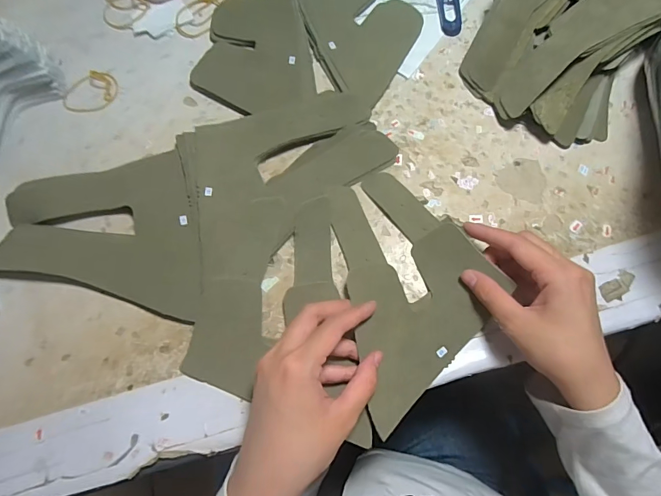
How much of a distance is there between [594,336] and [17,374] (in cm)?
41.2

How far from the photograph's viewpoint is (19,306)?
1.145 ft

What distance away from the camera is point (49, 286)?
1.153 feet

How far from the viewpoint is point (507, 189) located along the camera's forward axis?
1.119ft

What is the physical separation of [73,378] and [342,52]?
355 millimetres

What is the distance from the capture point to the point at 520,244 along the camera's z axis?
0.274 m

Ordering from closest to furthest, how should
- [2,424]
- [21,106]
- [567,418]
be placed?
[567,418] → [2,424] → [21,106]

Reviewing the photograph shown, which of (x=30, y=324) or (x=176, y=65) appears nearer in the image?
(x=30, y=324)

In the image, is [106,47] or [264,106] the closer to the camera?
[264,106]

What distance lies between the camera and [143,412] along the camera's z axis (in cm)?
31.1

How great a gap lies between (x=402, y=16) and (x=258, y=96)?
16.5cm

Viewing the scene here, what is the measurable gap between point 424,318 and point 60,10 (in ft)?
1.536

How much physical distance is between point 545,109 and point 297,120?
0.708ft

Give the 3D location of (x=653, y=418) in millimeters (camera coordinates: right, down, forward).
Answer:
(465, 245, 555)

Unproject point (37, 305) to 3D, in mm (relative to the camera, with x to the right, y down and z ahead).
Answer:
(-233, 46, 348)

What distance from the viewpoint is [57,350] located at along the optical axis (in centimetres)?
33.2

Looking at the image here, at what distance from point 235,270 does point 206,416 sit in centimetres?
10.9

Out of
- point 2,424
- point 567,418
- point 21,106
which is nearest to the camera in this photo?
point 567,418

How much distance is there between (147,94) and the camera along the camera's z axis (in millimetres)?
397

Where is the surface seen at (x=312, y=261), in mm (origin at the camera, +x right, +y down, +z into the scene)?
(-13, 11, 334)

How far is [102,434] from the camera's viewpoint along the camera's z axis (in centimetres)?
30.8

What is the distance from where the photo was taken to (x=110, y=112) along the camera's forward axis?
1.294 ft

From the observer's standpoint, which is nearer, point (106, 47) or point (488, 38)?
point (488, 38)
